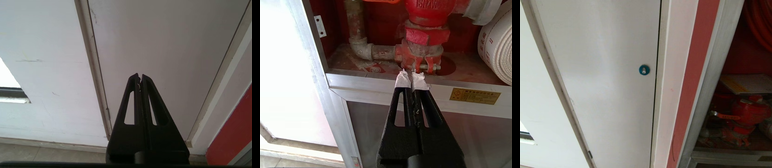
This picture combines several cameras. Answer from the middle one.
Operator: What's the real length of the small yellow label at (475,96), longest dimension (cm)?
Robot: 9.1
Operator: how far is the red valve at (428,9) from the old grey pipe at (356,26) in real life
I need it in cm.
Robot: 15.7
Operator: Which is farther out, the old grey pipe at (356,26) or the red valve at (428,9)?
Robot: old grey pipe
